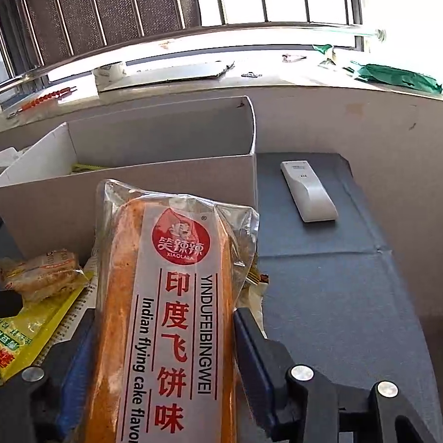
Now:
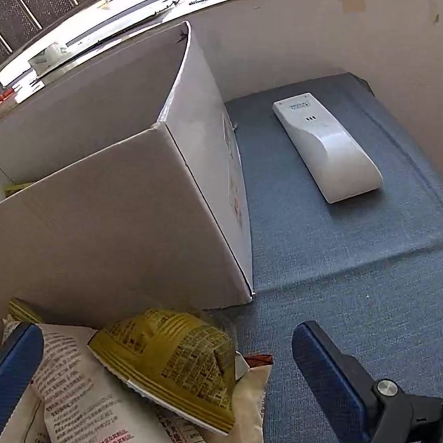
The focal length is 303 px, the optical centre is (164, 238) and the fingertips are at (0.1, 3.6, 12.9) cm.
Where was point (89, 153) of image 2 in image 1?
[162, 160]
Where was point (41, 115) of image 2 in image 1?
[124, 123]
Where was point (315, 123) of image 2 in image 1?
[306, 179]
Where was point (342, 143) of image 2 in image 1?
[319, 193]
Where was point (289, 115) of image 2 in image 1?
[290, 171]
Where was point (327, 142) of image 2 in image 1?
[310, 190]
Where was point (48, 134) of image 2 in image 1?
[126, 137]
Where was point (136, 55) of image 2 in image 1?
[206, 108]
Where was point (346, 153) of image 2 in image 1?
[320, 198]
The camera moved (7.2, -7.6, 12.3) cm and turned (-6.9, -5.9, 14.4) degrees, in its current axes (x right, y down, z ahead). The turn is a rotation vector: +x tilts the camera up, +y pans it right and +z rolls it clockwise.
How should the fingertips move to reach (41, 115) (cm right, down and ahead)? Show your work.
Match in image 1: (124, 123)
Lens distortion: too large to triangulate
Depth by eye ≈ 28.8 cm
Right of the camera ≈ -13.2 cm
Down from the camera ≈ -13.3 cm
Offset = (right, down, depth) − fingertips = (-13.2, -13.3, 28.8) − (0.1, 3.6, 12.9) = (-13.3, -16.9, 15.9) cm
Between the fingers? no
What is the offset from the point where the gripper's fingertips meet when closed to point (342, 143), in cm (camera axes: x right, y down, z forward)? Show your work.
Match in image 1: (319, 193)
Lens distortion: large, but it mostly cancels out here
With the camera's turn undone = (319, 193) rotated by (6.9, 5.9, -14.4) degrees = (344, 106)
Shift in y = 106 − 143 = -37 px
Pixels from centre = 106 − 238 = -132 px
Depth = (focal length × move down − pixels from centre × move ahead) ÷ shift = (303 × (-7.6) − (-132) × 12.3) ÷ (-37) = (-2302.8 − (-1623.6)) ÷ (-37) = -679.2 ÷ (-37) = 18.4 cm
Right of the camera ≈ 12.9 cm
Down from the camera ≈ -6.9 cm
Offset = (right, down, depth) − fingertips = (12.9, -6.9, 18.4) − (0.1, 3.6, 12.9) = (12.8, -10.5, 5.5) cm
Between the fingers? no
